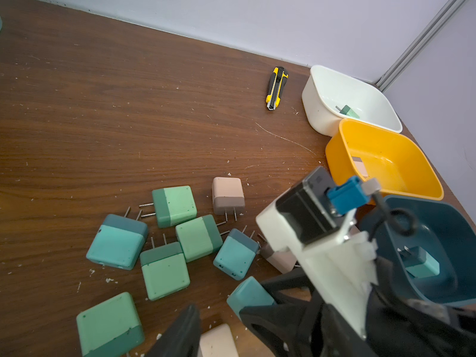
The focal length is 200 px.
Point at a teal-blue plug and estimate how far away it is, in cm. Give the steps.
Location: (238, 250)
Endpoints: (222, 246), (251, 262)
Size in the image = √((251 − 222)² + (262 − 246)²) = 33 px
Physical size ≈ 4.0 cm
Depth = focal length × physical size ÷ size in the image = 200 × 4.0 ÷ 33 = 24.2 cm
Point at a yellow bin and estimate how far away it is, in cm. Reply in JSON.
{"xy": [395, 161], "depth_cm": 50.1}
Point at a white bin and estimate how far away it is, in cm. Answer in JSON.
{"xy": [331, 89], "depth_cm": 53.4}
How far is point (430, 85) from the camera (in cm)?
64.1
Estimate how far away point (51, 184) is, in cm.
22.8
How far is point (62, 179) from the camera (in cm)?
23.4
